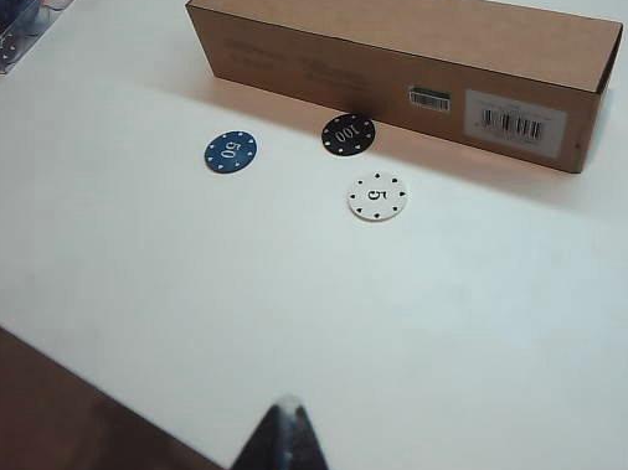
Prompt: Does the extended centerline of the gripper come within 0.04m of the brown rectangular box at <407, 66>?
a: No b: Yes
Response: a

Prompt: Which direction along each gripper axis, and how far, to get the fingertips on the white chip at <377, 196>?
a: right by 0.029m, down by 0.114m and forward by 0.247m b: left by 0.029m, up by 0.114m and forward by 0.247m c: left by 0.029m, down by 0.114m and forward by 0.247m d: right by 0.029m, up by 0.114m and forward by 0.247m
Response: a

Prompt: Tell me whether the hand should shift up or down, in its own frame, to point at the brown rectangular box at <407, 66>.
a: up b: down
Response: b

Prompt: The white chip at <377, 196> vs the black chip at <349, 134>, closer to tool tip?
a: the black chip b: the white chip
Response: b

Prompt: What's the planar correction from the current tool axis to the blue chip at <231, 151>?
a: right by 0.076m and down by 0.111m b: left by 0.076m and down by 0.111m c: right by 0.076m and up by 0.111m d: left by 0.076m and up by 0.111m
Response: b

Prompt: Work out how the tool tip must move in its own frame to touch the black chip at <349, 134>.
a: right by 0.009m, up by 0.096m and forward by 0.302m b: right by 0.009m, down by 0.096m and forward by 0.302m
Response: b

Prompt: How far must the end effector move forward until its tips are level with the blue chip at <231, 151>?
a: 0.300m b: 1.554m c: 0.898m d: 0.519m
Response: a

